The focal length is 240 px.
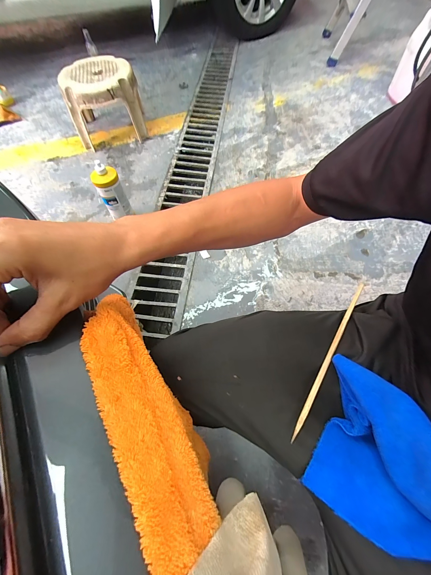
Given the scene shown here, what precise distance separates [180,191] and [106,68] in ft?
1.98

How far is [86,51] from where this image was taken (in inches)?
53.15

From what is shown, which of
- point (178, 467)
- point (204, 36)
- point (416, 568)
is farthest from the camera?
point (204, 36)

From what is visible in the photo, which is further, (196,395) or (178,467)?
(196,395)

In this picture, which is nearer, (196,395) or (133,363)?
(133,363)

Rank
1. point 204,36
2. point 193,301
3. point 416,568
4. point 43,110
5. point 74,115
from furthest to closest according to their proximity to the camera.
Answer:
point 204,36 > point 43,110 > point 74,115 > point 193,301 > point 416,568

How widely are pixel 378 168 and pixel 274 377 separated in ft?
0.88

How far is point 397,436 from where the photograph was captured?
279mm

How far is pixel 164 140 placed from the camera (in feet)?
3.69

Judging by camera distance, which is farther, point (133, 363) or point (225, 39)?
point (225, 39)

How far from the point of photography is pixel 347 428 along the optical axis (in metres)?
0.31

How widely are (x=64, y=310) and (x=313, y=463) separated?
1.070ft

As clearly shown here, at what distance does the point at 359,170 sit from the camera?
0.24 meters

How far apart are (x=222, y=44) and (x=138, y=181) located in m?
1.24

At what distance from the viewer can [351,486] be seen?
0.907 ft

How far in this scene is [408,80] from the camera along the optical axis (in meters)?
1.03

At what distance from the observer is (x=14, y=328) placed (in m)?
0.19

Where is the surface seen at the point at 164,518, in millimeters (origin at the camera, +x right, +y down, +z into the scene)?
(-36, 164, 169)

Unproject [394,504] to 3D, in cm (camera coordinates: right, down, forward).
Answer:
(20.4, 24.8, 27.2)

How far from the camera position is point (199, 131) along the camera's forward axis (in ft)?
3.77

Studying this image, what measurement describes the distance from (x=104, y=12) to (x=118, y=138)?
45.18 inches

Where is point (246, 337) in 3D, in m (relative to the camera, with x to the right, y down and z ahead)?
(0.047, 0.078, 0.370)

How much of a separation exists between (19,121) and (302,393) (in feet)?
5.52
